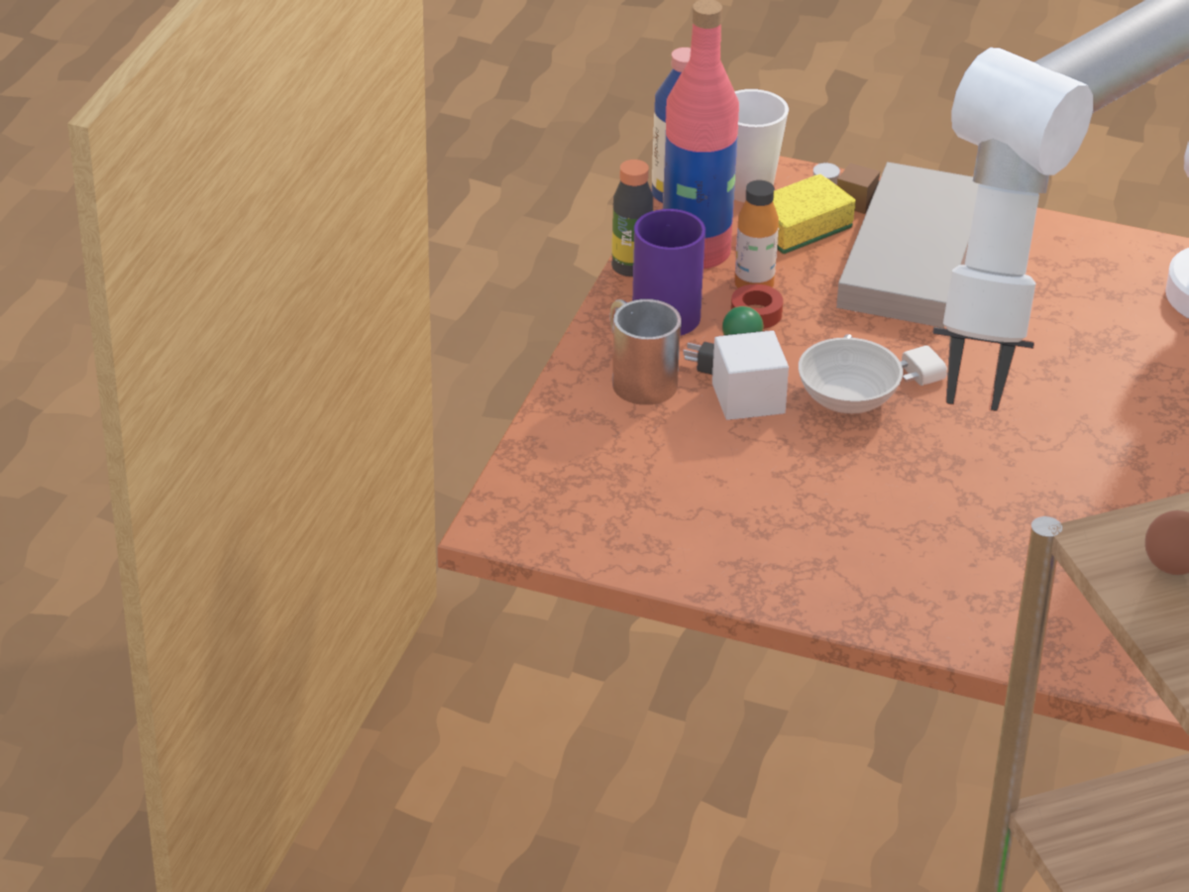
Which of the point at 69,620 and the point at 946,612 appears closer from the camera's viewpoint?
the point at 946,612

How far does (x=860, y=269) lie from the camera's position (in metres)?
3.03

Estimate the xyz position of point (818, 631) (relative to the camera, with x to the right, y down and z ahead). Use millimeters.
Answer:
(207, 171, 2635)

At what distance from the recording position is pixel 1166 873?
205.0 cm

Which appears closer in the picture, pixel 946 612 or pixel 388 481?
pixel 946 612

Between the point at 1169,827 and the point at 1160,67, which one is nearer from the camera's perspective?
the point at 1169,827

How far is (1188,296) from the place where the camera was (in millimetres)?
3006

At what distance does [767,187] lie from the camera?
9.802 ft

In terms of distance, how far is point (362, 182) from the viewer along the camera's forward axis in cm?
324.6

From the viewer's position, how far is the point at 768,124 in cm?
310.9

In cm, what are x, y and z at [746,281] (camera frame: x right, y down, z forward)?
(16.2, -17.4, 304.0)

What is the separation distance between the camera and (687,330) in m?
2.99

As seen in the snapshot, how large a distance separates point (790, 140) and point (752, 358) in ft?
6.51

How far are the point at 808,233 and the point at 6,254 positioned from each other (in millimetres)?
1805

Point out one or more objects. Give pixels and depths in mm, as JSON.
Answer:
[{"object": "box", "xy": [910, 245], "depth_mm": 3063}, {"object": "sponge", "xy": [811, 212], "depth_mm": 3101}]

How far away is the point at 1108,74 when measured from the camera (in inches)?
103.18

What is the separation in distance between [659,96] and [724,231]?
0.559 ft

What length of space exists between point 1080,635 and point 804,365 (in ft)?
1.43
